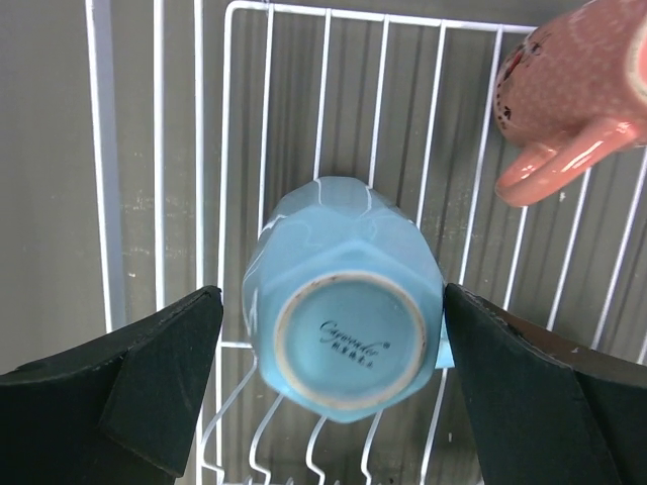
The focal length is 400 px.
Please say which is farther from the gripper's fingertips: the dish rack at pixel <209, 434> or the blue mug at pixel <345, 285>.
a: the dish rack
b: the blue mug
a: the dish rack
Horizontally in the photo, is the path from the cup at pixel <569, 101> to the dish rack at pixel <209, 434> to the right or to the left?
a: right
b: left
b: left
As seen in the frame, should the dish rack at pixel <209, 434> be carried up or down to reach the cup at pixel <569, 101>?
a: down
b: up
b: up
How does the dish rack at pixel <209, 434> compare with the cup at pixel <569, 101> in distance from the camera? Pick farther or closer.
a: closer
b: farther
b: farther
